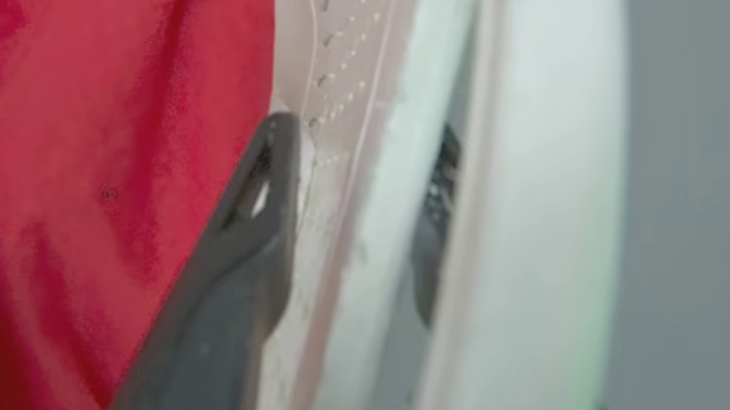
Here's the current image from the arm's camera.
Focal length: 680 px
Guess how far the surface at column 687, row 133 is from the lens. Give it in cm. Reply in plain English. Along the camera's viewing axis, the surface at column 687, row 133 is 47.1 cm out.
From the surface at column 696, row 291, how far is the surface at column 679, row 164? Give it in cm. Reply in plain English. Measured in 3D, the distance from the surface at column 696, row 291 to the surface at column 679, row 164 is 8.3 cm.
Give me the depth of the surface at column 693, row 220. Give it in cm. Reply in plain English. The depth of the surface at column 693, row 220 is 45.8 cm.
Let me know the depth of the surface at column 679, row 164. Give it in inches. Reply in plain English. From the viewpoint of this photo, the surface at column 679, row 164 is 18.3 in away.
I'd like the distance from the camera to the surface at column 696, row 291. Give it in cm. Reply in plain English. The surface at column 696, row 291 has a depth from the camera of 44.9 cm.
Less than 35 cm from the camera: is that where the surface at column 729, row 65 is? No.
